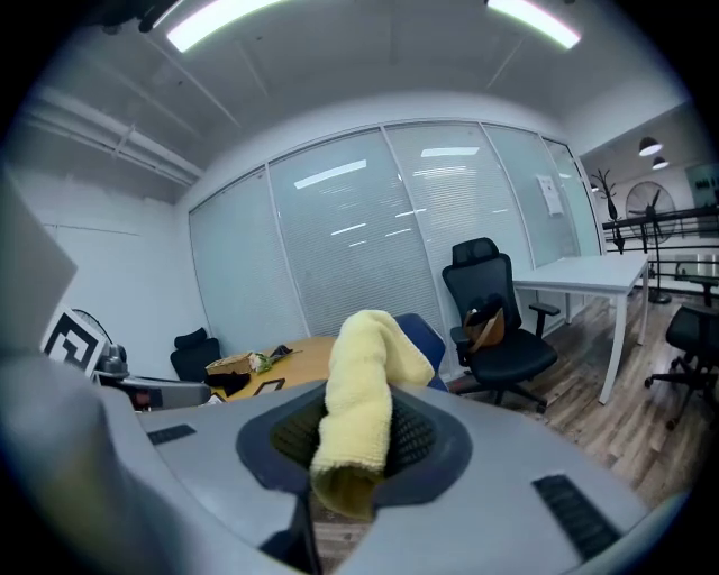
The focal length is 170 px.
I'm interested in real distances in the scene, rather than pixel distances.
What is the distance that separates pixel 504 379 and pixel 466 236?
3.486ft

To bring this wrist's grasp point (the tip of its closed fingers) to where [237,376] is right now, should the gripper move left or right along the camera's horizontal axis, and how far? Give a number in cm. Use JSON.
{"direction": "left", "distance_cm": 61.8}

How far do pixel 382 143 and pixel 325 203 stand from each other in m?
0.746

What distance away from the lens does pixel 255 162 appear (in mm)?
1234

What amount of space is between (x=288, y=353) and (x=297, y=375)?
0.360 meters

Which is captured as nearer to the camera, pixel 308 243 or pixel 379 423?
pixel 379 423

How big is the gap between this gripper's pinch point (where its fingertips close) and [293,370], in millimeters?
783

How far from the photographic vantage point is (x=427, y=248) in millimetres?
1227

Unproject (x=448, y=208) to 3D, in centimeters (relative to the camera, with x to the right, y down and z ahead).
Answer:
(71.8, -67.1, 119.1)

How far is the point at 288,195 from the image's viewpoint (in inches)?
48.73

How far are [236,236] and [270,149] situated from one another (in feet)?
2.936

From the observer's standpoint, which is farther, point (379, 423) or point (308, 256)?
point (308, 256)

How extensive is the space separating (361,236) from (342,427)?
4.168 feet

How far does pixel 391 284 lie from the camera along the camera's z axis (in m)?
1.266

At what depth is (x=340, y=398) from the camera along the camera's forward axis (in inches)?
3.16

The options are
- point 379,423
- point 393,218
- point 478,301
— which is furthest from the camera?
point 393,218

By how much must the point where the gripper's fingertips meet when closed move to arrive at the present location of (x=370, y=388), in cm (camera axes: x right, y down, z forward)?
(1.3, -0.2, -2.4)

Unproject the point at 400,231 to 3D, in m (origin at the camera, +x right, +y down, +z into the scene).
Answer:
(0.312, -0.455, 1.230)

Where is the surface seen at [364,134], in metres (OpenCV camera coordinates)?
(0.044, -1.382, 1.168)

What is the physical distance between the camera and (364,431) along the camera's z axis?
6.9 centimetres

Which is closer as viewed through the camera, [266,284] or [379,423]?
[379,423]

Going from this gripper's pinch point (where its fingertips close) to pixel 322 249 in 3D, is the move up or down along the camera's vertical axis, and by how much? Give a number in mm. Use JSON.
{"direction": "up", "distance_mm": 374}

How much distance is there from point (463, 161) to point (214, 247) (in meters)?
2.439

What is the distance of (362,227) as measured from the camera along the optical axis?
123.9 cm

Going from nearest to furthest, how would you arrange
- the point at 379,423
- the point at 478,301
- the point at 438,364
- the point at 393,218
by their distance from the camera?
the point at 379,423 < the point at 438,364 < the point at 478,301 < the point at 393,218

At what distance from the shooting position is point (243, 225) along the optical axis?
4.166 ft

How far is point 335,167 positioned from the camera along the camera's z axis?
120.5 centimetres
